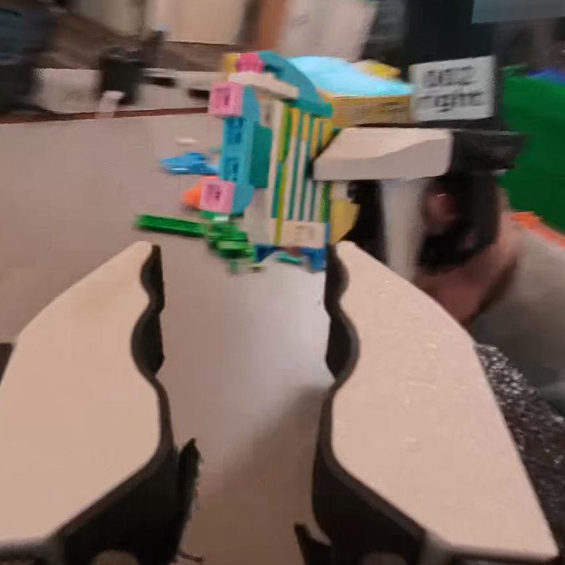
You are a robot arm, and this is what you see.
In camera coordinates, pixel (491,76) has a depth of 26.3 centimeters.
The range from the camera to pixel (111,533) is 6.5 centimeters.
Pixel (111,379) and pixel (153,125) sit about 53.7 centimeters from each other.
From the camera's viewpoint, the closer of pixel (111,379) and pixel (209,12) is pixel (111,379).
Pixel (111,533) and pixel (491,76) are 26.8 centimeters apart.
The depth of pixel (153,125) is 57.1 centimeters.
